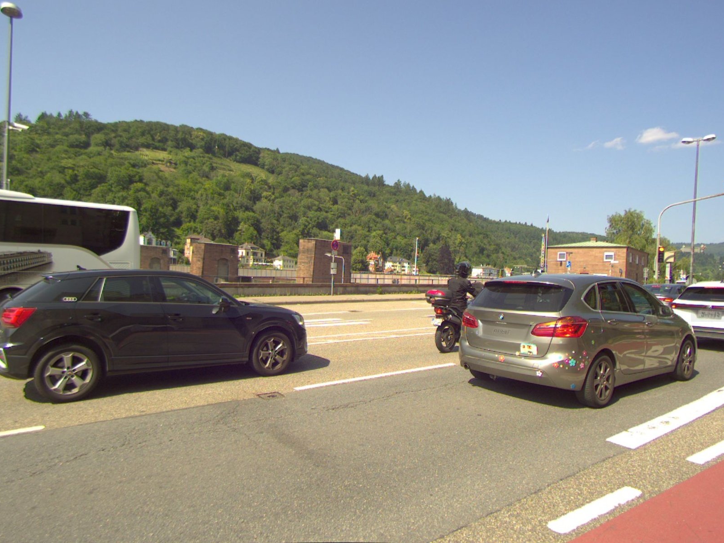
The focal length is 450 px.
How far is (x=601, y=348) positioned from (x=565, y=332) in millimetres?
661

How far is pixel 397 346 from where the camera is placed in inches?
356

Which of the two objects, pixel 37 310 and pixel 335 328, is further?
pixel 335 328

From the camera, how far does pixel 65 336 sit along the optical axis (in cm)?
522

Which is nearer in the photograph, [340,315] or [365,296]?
[340,315]

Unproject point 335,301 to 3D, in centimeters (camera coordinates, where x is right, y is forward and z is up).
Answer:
(-138, 2261, -144)

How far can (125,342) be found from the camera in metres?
5.34

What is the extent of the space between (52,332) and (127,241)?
380 inches

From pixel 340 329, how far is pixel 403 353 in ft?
11.3

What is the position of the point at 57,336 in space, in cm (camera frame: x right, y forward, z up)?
(-364, 517, -75)

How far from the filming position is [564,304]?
5298 millimetres

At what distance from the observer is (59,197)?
12.4 metres

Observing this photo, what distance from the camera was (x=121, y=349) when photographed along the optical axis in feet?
17.8

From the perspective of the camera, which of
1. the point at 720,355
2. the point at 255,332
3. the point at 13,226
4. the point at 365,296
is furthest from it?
the point at 365,296

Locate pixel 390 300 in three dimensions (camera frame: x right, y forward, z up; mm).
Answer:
(1532, 24438, -1521)

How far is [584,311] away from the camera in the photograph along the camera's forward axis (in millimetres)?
5384

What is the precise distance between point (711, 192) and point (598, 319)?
23561 mm

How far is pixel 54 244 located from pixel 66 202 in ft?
3.93

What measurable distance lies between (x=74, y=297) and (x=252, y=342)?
231 cm

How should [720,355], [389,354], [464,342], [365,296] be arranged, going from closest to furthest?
[464,342] → [389,354] → [720,355] → [365,296]

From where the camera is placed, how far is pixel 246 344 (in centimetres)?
637

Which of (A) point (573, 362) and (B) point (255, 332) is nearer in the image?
(A) point (573, 362)

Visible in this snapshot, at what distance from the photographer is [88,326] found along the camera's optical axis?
506 centimetres
